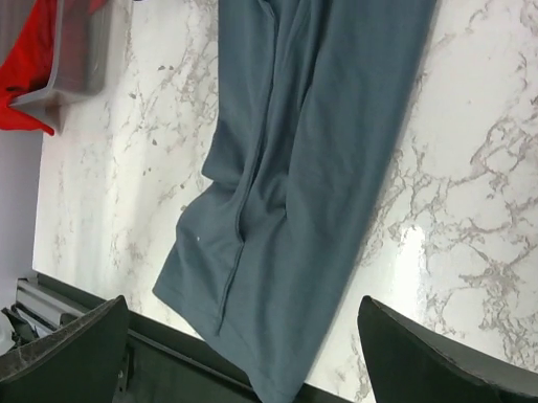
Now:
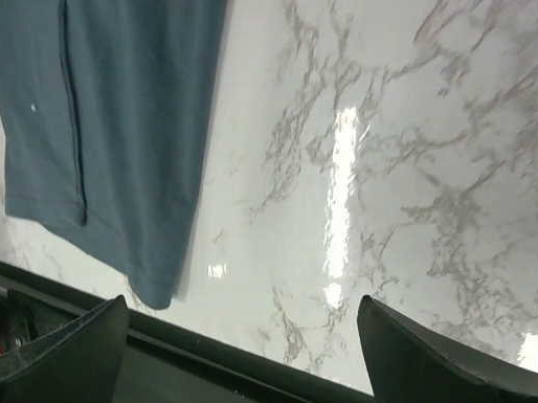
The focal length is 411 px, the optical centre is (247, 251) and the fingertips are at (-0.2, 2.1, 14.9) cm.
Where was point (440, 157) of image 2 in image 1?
[488, 240]
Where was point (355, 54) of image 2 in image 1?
[428, 169]
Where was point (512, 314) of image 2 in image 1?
out of view
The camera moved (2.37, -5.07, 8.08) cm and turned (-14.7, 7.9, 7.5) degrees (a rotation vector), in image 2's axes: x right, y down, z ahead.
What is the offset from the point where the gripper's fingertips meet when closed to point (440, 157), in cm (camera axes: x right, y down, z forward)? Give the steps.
Match in image 1: (488, 240)
Lens distortion: small
Corrected for the turn = (488, 240) rotated by (14.7, -7.9, -7.5) degrees = (416, 108)
Disparity in y = 108 - 157 = -49 px
Pixels from centre = 108 - 251 = -143 px
Depth = (focal length × move down - pixels from centre × move ahead) / disparity = (411 × (-5.07) - (-143) × 8.08) / (-49) = (-2083.77 - (-1155.44)) / (-49) = -928.33 / (-49) = 18.9 cm
Right of the camera = (x - centre x) × depth / focal length = (440 - 247) × 18.9 / 411 = 8.9 cm
Down from the camera = (y - centre y) × depth / focal length = (157 - 251) × 18.9 / 411 = -4.3 cm
Offset = (right, down, depth) - fingertips = (8.9, -4.3, 18.9) - (-0.2, 2.1, 14.9) = (9.1, -6.4, 4.0) cm
Is that point where the fingertips would close? no
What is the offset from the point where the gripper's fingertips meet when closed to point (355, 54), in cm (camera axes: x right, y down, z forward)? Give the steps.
Match in image 1: (428, 169)
Lens distortion: small
Corrected for the turn = (428, 169) rotated by (14.7, -7.9, -7.5) degrees = (358, 37)
Disparity in y = 37 - 54 = -17 px
Pixels from centre = 37 - 251 = -214 px
Depth = (focal length × move down - pixels from centre × move ahead) / disparity = (411 × (-5.07) - (-214) × 8.08) / (-17) = (-2083.77 - (-1729.12)) / (-17) = -354.65 / (-17) = 20.9 cm
Right of the camera = (x - centre x) × depth / focal length = (355 - 247) × 20.9 / 411 = 5.5 cm
Down from the camera = (y - centre y) × depth / focal length = (54 - 251) × 20.9 / 411 = -10.0 cm
Offset = (right, down, depth) - fingertips = (5.5, -10.0, 20.9) - (-0.2, 2.1, 14.9) = (5.7, -12.1, 6.0) cm
Is that point where the fingertips would close? no
